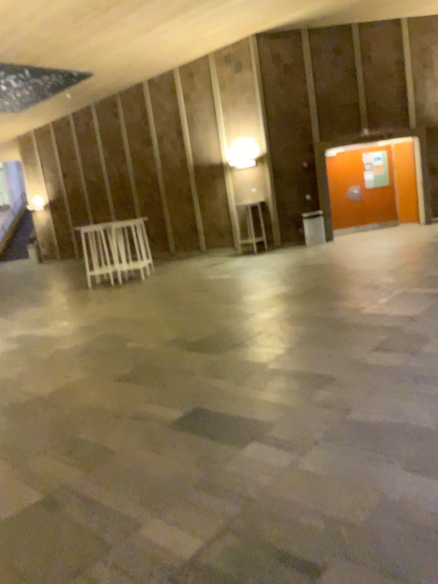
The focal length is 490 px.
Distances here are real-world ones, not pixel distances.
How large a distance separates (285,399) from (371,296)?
7.71 ft

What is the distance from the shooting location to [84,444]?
2.82 m

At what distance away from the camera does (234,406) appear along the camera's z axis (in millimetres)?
3016

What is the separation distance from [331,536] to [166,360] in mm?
2539

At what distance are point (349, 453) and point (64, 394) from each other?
225cm

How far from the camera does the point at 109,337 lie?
194 inches

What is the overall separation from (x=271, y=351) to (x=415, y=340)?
3.62ft

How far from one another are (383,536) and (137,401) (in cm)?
197

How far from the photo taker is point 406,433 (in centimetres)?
241

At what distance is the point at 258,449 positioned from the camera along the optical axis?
8.06ft

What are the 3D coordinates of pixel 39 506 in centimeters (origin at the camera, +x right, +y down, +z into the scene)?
(-82, 101, 224)

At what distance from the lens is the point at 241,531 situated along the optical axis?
1.84m

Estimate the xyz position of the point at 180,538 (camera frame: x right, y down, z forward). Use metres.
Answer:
(-0.14, 0.96, 1.86)

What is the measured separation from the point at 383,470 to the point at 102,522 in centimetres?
121

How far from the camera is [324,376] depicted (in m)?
3.29

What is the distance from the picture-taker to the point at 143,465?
247 cm

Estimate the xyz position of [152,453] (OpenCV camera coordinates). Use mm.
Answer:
(-342, 885, 2578)

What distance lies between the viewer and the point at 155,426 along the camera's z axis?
2904mm
